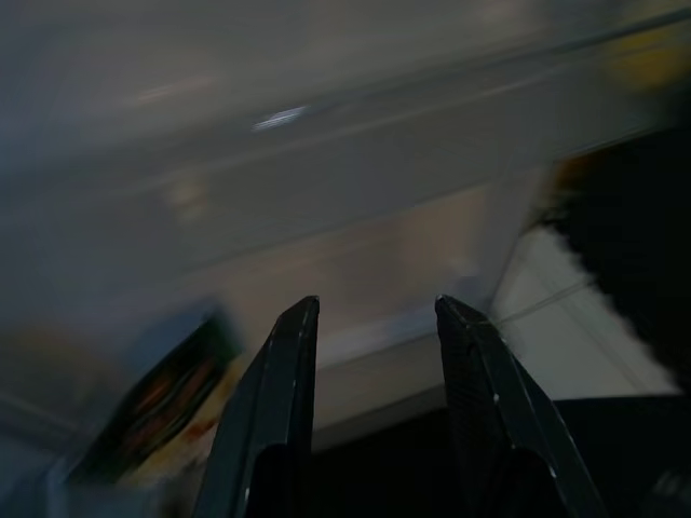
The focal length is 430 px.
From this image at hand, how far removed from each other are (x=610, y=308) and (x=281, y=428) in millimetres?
968

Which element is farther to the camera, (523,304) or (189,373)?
(523,304)

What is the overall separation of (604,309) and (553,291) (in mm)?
103

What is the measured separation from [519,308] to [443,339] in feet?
2.76

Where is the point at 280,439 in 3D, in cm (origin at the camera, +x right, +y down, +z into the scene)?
(-1.0, 2.8, 6.5)

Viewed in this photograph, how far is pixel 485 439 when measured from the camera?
7.5cm

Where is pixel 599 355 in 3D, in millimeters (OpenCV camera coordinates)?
(490, 188, 821)

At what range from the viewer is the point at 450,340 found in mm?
94

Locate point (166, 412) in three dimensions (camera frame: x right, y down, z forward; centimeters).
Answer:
(-15.0, 12.9, 35.5)

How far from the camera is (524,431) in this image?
68 millimetres

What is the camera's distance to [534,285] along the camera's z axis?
0.90 meters

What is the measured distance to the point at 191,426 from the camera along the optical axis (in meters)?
0.38

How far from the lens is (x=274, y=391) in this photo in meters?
0.07

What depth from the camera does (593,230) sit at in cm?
89.1

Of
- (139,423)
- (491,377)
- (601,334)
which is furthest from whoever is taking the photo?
(601,334)

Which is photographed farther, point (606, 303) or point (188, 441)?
point (606, 303)

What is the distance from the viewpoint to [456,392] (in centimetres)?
8.7

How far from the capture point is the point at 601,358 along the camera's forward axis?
2.686 ft

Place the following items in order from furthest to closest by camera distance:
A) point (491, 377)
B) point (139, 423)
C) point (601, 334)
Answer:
point (601, 334)
point (139, 423)
point (491, 377)

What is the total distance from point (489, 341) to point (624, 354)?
914 millimetres

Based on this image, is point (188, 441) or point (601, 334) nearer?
point (188, 441)

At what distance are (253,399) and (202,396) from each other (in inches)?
13.45
